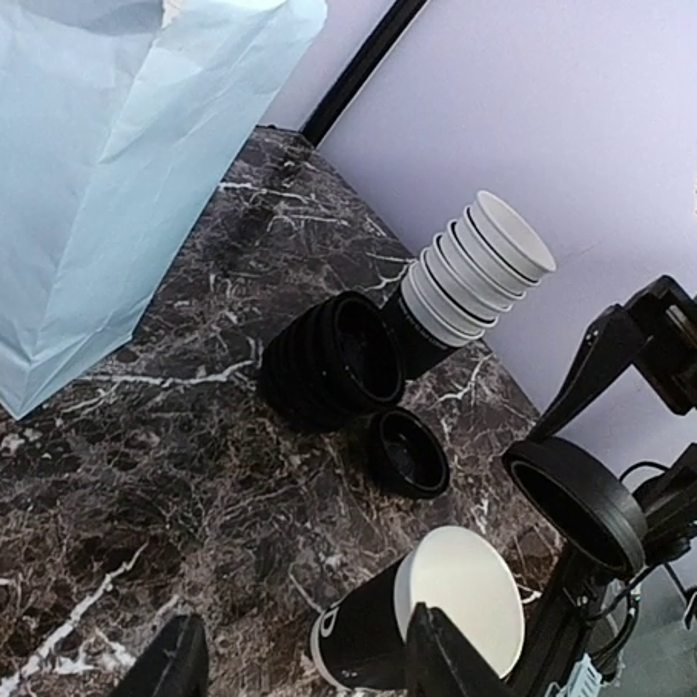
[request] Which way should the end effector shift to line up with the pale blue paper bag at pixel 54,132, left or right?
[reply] Left, that's it.
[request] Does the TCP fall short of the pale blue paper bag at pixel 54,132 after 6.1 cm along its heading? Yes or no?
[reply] yes
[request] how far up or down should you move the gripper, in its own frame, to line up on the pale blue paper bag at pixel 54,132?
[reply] Shift 9.4 cm up.
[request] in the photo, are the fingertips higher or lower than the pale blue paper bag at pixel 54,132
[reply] The fingertips are lower in the photo.
